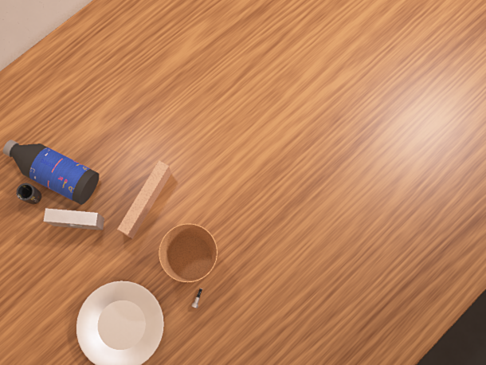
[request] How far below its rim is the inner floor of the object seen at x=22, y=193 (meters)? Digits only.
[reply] 0.044
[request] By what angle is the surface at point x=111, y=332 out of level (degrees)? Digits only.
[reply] 0
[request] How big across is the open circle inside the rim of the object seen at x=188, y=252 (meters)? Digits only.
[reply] 0.096
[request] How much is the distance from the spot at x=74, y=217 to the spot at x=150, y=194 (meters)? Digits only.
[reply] 0.139
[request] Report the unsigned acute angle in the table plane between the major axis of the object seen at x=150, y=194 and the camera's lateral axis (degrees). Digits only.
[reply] 62
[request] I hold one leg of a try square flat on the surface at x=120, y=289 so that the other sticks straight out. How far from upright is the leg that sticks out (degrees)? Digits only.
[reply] 26
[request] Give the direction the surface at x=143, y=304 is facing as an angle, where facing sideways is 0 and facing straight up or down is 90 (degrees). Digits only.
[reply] 64
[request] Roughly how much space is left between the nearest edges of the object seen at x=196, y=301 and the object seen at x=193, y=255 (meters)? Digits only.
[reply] 0.018
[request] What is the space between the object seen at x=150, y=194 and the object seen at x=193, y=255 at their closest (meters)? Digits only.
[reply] 0.066
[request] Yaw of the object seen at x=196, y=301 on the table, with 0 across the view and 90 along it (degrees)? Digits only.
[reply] 71
